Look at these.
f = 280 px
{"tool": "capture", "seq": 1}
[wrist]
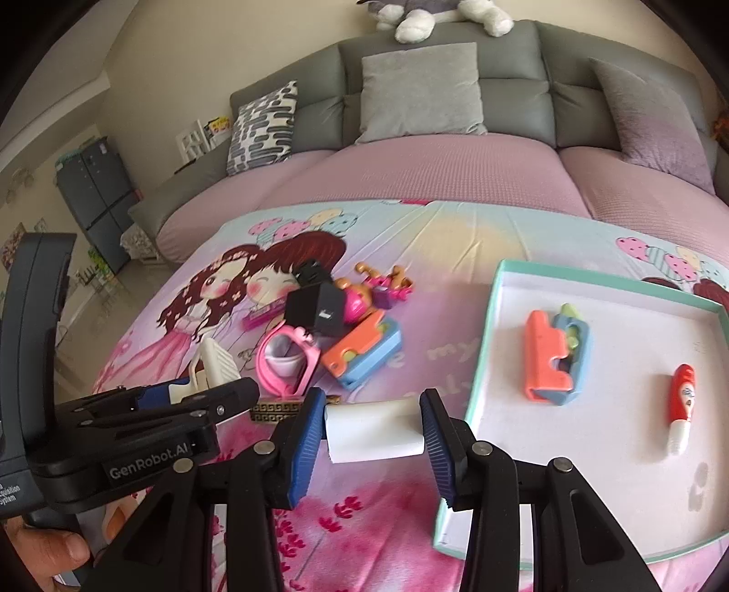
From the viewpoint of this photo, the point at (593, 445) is 132mm away.
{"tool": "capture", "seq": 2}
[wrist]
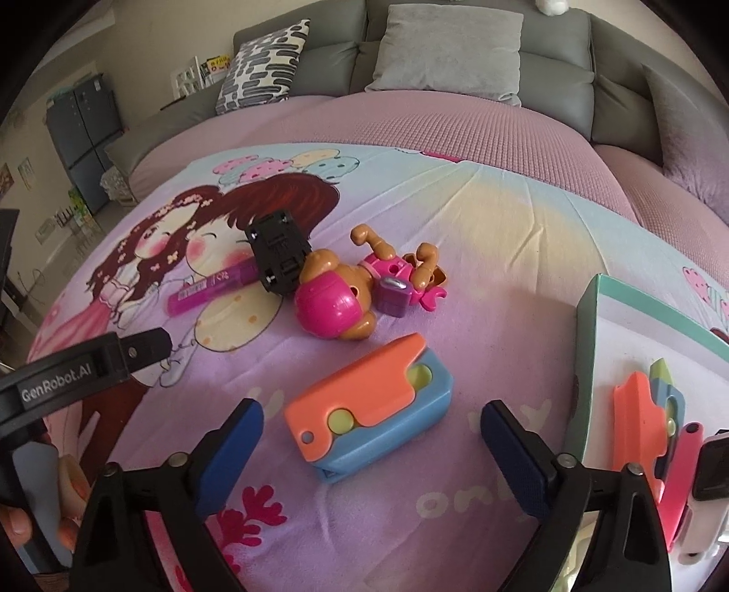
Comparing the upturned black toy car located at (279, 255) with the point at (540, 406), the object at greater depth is the upturned black toy car located at (279, 255).
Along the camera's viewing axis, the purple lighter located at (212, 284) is 173mm out.
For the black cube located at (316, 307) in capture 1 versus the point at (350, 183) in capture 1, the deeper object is the point at (350, 183) in capture 1.
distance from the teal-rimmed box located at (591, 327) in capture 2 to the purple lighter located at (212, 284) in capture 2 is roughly 229mm
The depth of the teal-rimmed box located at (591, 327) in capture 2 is 104mm.
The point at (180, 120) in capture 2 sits 809mm from the camera.
